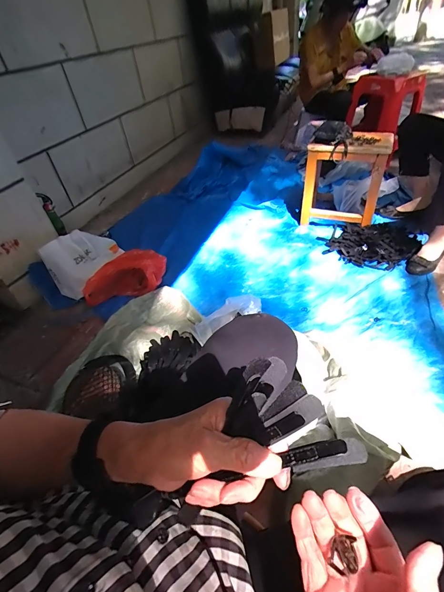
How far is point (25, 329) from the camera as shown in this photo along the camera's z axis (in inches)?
43.35

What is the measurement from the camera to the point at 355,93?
1687 millimetres

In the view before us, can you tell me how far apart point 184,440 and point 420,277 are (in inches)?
47.48

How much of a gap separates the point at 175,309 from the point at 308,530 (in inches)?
36.35

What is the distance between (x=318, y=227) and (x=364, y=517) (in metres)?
1.353

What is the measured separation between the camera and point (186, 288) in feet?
4.063

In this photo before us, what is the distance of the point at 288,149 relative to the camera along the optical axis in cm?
231.2

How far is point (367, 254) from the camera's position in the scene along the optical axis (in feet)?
4.034

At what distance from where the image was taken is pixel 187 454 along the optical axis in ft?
0.704

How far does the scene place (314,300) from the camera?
1.112 m

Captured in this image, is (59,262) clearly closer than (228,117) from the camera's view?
Yes

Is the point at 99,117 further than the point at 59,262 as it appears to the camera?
Yes

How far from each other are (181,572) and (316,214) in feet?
4.525

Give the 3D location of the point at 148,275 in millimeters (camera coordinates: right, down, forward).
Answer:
(-281, -79, 1148)

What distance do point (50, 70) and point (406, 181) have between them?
179.2 centimetres

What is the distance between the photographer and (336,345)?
85.8 centimetres

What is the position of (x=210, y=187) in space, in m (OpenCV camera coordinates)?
(-0.067, -0.652, 1.804)

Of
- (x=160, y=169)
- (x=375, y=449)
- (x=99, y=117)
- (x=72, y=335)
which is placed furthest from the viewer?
(x=160, y=169)

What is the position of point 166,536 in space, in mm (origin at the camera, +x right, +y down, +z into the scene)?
(-49, 214, 268)

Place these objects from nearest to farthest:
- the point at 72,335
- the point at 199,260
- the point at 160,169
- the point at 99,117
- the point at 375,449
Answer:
the point at 375,449 → the point at 72,335 → the point at 199,260 → the point at 99,117 → the point at 160,169

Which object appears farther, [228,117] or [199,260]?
[228,117]

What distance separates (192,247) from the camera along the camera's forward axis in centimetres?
156.8

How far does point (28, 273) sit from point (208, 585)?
3.949 feet
